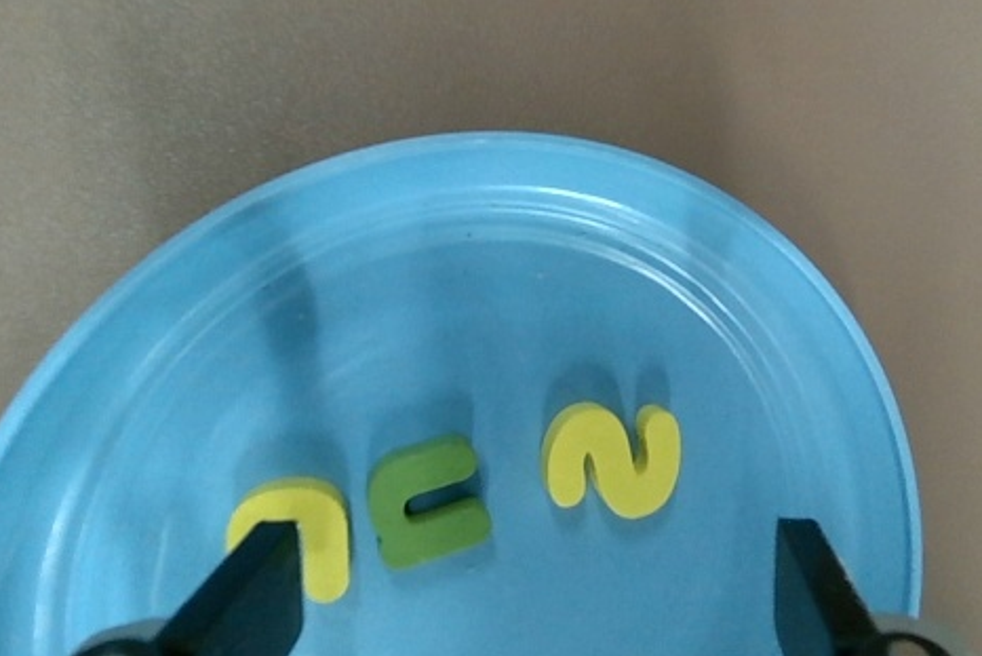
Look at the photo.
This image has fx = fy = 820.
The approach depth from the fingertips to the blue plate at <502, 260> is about 18 mm.
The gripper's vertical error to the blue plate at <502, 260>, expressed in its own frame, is 54 mm up.
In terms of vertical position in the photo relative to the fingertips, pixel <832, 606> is further down.
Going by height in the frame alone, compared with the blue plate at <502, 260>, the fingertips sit lower.
